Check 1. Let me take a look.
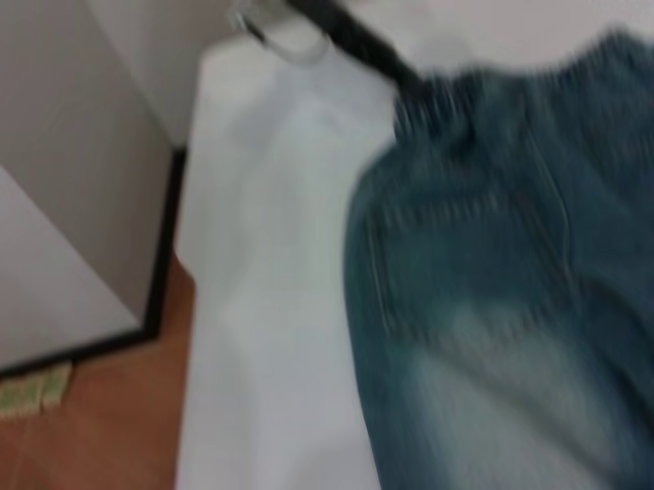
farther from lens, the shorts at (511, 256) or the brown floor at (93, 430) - The brown floor
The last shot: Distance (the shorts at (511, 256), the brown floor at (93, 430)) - 121.8 cm
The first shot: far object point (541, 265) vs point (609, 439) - Point (541, 265)
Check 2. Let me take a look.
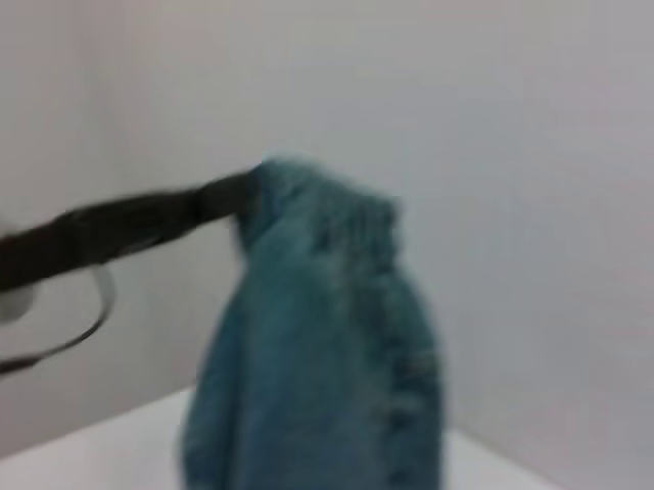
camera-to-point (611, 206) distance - 36.6 cm
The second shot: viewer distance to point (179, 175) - 97.5 cm
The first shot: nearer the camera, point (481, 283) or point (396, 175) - Point (481, 283)
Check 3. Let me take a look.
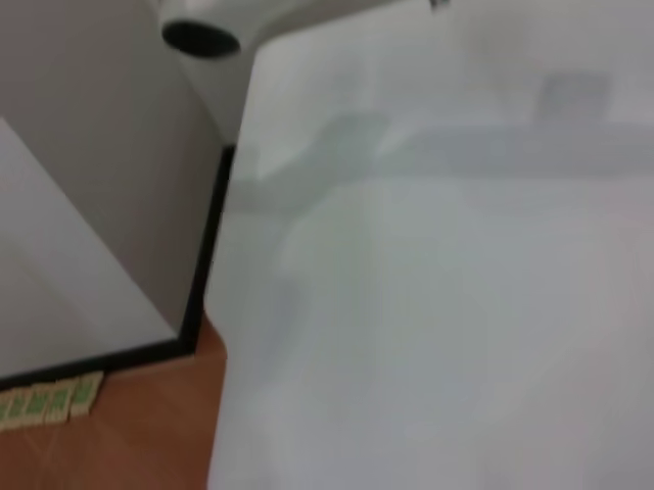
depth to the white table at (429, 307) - 33.9 cm
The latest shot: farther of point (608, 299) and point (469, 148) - Point (469, 148)
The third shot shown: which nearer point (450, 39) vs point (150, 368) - Point (450, 39)
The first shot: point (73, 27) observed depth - 138.1 cm
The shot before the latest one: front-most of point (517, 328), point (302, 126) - Point (517, 328)
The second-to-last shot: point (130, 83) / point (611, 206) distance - 82.4 cm
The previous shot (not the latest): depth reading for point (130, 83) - 98.8 cm
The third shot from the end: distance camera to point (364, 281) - 43.3 cm
